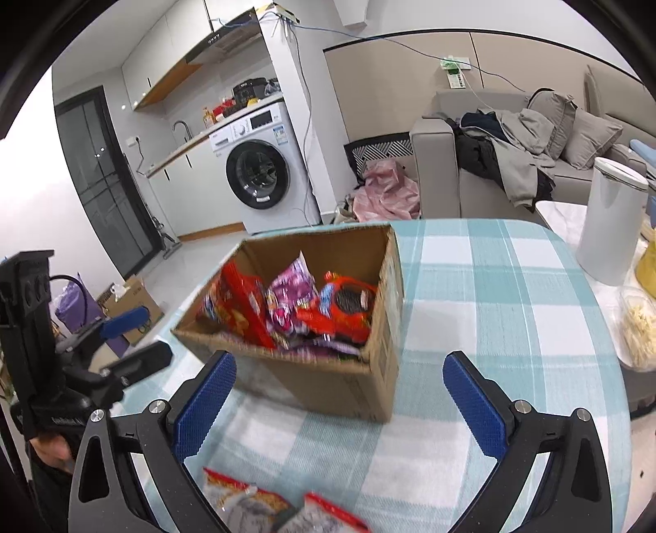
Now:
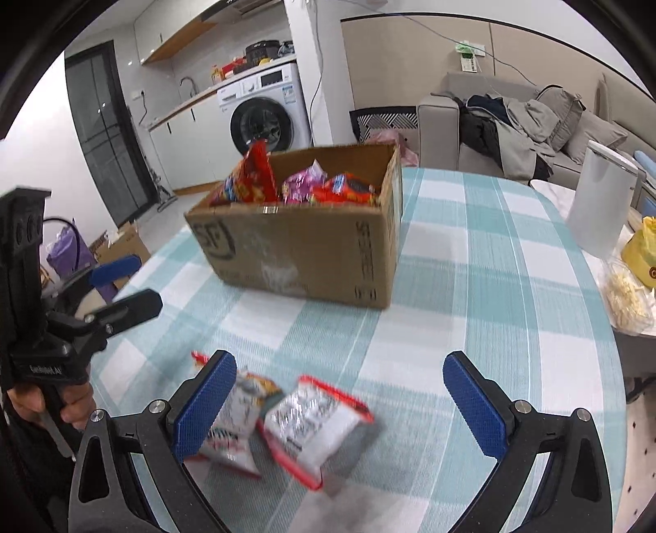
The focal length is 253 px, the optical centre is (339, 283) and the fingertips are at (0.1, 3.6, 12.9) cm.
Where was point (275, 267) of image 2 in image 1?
[270, 387]
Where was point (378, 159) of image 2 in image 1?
[370, 247]
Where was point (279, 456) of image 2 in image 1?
out of view
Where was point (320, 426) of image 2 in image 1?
out of view
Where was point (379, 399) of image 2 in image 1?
[380, 512]
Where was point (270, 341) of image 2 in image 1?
[276, 454]
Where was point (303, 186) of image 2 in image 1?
[290, 292]
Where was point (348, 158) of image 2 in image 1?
[337, 244]
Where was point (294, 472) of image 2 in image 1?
out of view
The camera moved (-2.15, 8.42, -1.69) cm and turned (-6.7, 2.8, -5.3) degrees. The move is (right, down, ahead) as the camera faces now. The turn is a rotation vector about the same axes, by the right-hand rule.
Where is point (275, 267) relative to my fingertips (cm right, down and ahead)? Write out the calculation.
Match in image 1: (270, 387)
Lens distortion: too large to triangulate
Depth: about 24.6 cm
Right of the camera: about -6.4 cm
Down from the camera: about -1.6 cm
Offset = (right, down, depth) - fingertips = (-6.4, -1.6, 24.6) - (0.1, 3.6, 12.9) = (-6.5, -5.2, 11.7) cm
Would the fingertips close on that exact spot? no
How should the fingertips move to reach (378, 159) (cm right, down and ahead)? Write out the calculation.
Match in image 1: (370, 247)
Lens distortion: too large to triangulate
Depth: about 29.3 cm
Right of the camera: about 4.9 cm
Down from the camera: about -15.9 cm
Offset = (right, down, depth) - fingertips = (4.9, -15.9, 29.3) - (0.1, 3.6, 12.9) = (4.8, -19.5, 16.4) cm
Would the fingertips close on that exact spot? no
